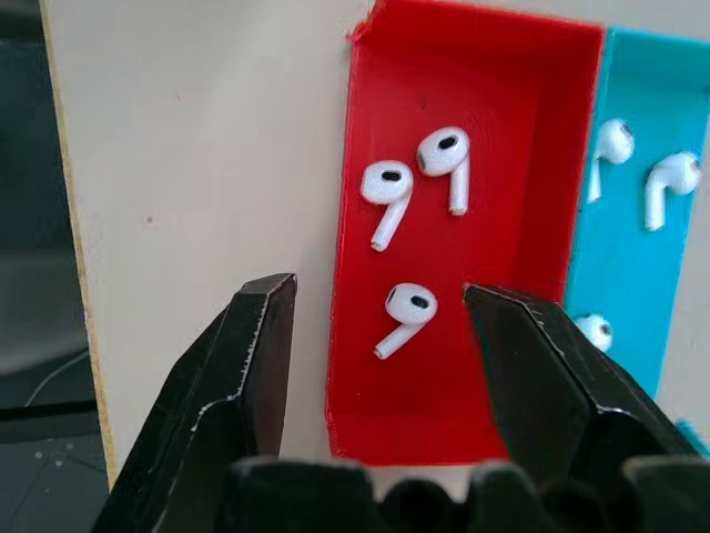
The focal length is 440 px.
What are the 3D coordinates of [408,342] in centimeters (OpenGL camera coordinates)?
(2.4, -3.1, -17.8)

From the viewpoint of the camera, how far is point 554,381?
6.7 cm

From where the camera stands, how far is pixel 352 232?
0.17 m

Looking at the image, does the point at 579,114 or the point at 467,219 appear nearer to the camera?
the point at 579,114

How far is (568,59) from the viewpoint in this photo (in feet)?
0.49

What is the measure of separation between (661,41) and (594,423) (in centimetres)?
14.0

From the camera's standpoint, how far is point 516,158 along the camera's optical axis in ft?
0.56

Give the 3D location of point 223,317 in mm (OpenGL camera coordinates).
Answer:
(-22, -9, -77)

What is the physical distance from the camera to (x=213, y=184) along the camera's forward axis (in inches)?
6.30

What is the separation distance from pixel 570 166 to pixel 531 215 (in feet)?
0.08

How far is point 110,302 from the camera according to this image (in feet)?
0.52

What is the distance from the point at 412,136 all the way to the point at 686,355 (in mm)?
166

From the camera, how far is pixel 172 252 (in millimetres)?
161

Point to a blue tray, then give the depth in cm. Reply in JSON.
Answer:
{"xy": [634, 267], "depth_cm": 18.5}

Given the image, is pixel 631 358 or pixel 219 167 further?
pixel 631 358

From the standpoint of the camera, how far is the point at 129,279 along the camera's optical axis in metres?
0.16

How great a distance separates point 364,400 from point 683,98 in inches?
7.09

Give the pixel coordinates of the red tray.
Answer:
(554, 168)
